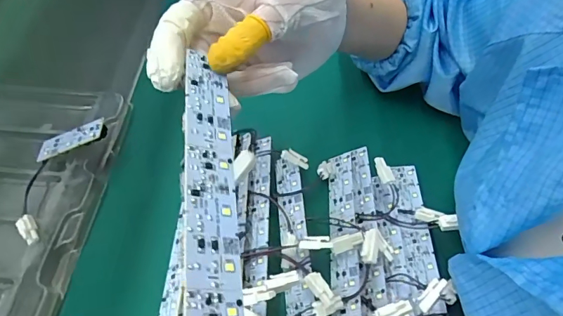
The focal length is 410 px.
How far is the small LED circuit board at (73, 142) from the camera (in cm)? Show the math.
Edges: (38, 152), (104, 126)
True span ≈ 6.3 cm
Apparent span = √((104 - 38)² + (152 - 126)²) = 71 px
Depth = focal length × true span / apparent span = 410 × 6.3 / 71 = 36.4 cm
